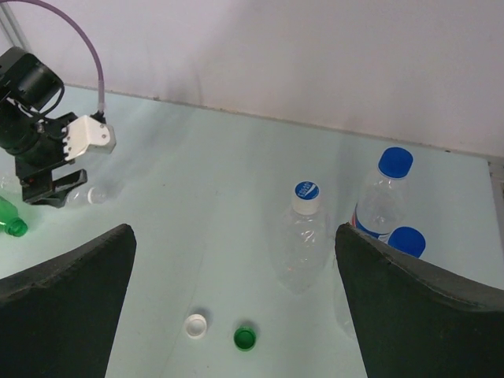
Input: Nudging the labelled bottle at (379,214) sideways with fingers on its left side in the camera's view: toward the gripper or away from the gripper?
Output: away from the gripper
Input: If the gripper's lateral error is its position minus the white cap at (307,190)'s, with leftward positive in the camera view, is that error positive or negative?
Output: positive
